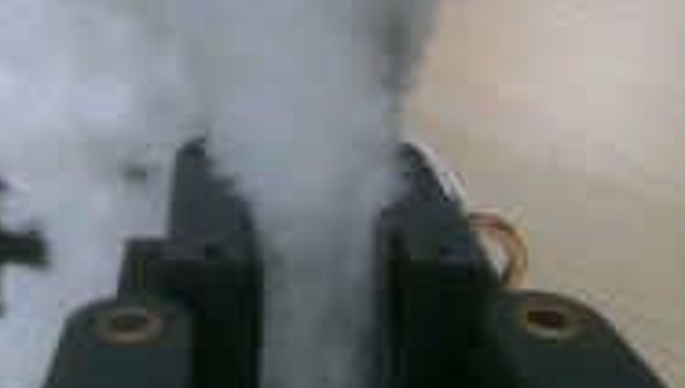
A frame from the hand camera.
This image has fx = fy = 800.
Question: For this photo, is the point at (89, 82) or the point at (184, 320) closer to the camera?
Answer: the point at (184, 320)

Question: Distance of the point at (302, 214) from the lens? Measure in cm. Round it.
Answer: approximately 9 cm

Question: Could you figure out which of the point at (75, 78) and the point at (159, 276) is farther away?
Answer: the point at (75, 78)

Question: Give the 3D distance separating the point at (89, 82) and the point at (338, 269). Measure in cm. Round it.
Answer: approximately 5 cm

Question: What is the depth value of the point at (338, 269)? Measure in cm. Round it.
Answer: approximately 9 cm

